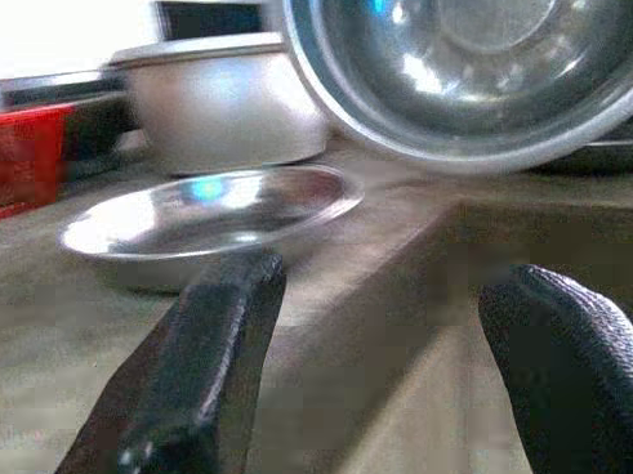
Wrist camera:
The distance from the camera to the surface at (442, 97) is 225 mm.
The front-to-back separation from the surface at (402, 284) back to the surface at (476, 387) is 149 mm.
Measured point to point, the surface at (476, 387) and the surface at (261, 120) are 297 mm apart.
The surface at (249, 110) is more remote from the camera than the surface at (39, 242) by 90 mm.
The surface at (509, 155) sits 186 mm from the camera.
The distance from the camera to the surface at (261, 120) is 473 mm.
